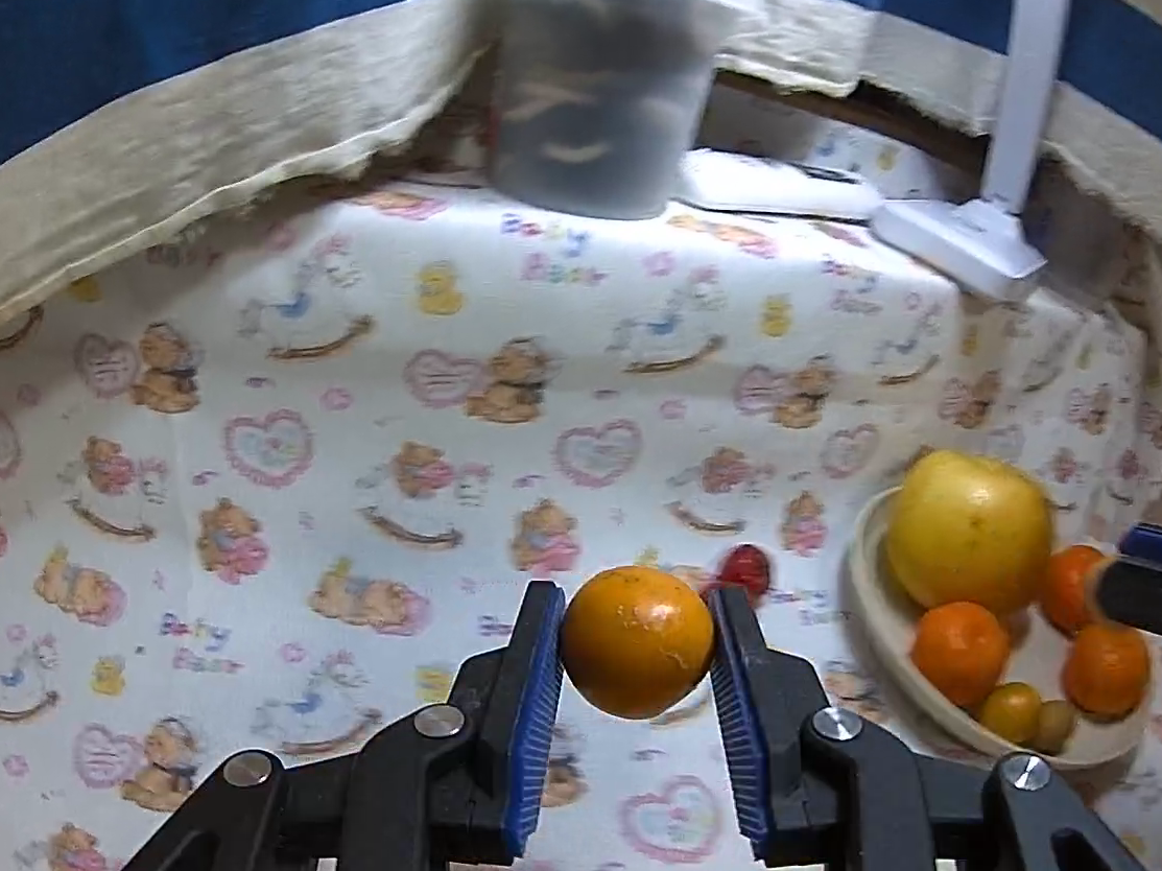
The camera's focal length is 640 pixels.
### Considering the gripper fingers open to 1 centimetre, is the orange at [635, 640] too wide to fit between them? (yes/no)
Yes.

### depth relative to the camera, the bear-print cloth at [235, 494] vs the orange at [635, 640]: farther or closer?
Farther.

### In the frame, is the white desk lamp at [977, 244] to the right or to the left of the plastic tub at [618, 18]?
Right.

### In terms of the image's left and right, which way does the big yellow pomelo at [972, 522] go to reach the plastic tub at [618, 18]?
Left.

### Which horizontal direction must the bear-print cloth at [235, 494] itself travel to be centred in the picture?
Right.

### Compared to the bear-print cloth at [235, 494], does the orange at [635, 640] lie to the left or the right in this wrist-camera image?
Right.

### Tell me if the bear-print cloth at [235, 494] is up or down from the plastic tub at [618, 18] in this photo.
Down.

